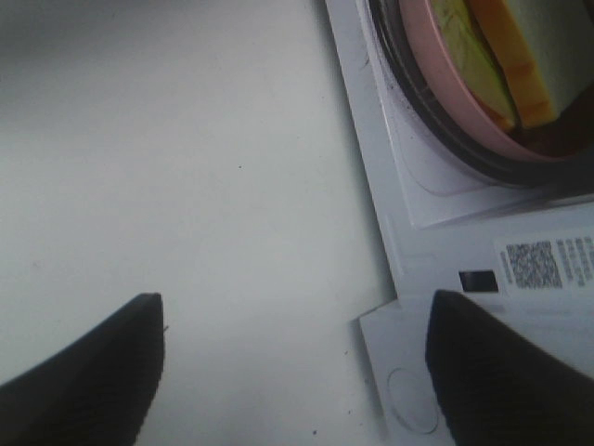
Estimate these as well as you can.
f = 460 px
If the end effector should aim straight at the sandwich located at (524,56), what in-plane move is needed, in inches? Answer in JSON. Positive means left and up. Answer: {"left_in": -5.4, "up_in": 2.2}
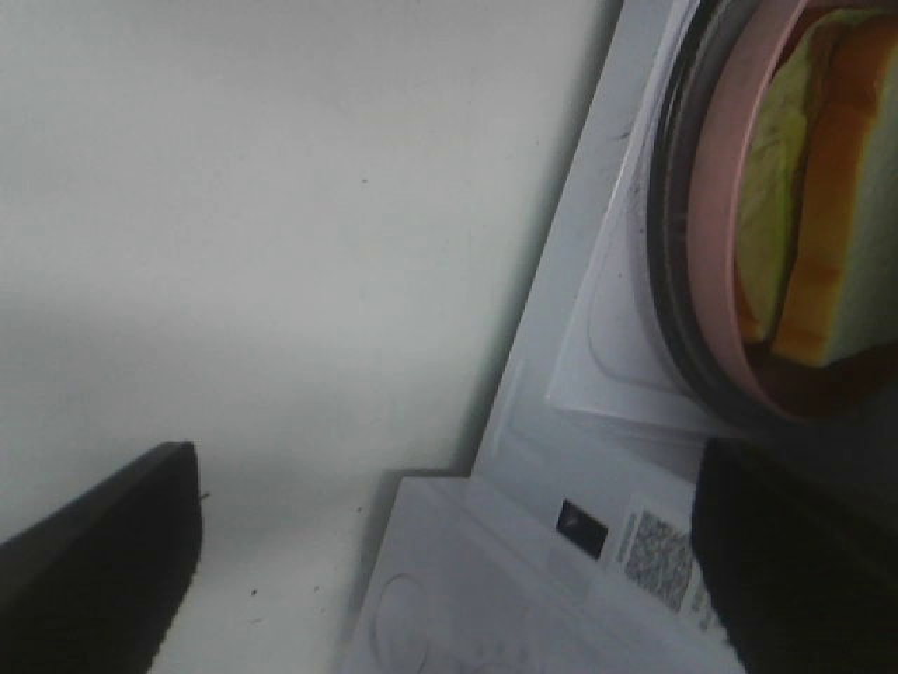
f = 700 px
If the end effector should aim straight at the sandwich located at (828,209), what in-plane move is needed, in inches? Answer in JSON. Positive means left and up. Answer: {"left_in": -6.1, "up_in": 0.4}
